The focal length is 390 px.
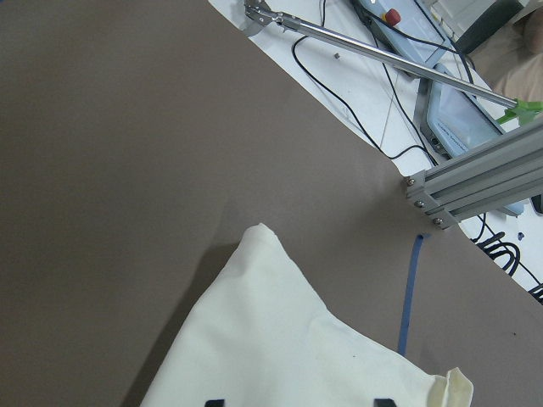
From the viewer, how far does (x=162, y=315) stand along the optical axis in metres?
0.237

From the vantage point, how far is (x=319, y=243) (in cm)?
33.1

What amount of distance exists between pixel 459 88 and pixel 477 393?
564 mm

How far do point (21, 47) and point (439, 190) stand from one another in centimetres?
37.4

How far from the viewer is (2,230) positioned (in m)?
0.203

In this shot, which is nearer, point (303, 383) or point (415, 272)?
point (303, 383)

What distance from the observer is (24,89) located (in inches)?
9.24

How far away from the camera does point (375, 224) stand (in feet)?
1.252

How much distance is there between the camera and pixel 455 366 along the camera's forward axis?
379mm

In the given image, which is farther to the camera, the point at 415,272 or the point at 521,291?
the point at 521,291

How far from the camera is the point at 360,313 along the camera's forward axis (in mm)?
332

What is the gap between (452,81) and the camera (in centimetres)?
73.1

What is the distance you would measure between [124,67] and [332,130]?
0.658 feet

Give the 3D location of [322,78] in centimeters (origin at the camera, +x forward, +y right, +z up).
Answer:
(59.8, 7.7, 19.3)

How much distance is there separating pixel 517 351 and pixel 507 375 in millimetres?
42

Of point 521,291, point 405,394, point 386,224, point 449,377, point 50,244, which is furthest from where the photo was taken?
point 521,291

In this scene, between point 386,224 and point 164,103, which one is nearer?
point 164,103

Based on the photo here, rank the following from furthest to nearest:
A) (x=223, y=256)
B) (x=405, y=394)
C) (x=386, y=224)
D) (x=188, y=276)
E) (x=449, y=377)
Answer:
(x=386, y=224) > (x=449, y=377) > (x=405, y=394) > (x=223, y=256) > (x=188, y=276)

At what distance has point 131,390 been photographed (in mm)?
213

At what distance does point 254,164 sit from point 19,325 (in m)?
0.192

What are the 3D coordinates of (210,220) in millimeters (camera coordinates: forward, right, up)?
(278, -43, -11)

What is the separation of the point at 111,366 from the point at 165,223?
0.294ft

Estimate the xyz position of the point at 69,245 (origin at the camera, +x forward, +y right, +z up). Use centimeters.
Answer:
(22.0, -11.3, -2.2)
